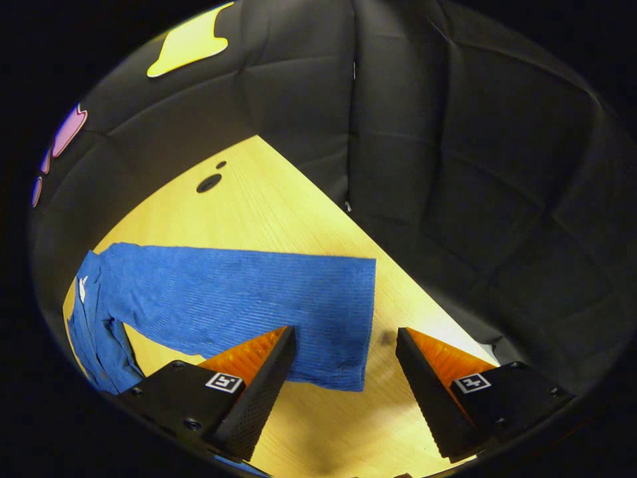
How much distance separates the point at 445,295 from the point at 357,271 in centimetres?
66.1

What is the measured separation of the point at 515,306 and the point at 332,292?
2.074ft

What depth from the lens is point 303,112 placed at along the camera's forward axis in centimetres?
49.0

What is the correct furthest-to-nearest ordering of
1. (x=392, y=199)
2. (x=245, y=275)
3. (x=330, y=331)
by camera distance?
(x=392, y=199) → (x=245, y=275) → (x=330, y=331)

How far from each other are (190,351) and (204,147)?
18.98 inches

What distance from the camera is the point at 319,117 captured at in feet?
1.73

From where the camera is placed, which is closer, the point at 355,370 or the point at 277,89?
the point at 355,370

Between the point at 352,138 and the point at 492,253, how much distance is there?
57.6 centimetres

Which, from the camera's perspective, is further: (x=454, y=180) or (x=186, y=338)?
(x=454, y=180)

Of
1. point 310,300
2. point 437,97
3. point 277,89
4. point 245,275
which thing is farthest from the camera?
point 277,89

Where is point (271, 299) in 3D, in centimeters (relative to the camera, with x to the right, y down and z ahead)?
(-4.2, 6.0, 17.8)

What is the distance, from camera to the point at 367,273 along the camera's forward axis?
17.6 centimetres

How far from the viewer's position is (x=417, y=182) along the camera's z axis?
1.738 feet

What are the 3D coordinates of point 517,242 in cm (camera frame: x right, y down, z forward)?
(46.0, 0.6, 33.5)

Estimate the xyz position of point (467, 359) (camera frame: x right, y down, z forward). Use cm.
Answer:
(7.6, 7.3, 7.4)

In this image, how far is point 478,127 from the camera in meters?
0.29

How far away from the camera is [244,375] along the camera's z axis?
0.257 feet

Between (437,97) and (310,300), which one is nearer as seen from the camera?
(310,300)

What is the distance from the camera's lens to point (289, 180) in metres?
0.29

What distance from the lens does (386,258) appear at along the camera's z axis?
0.18 meters

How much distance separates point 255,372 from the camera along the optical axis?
0.270ft

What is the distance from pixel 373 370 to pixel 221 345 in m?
0.13

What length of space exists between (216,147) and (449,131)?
0.55 m
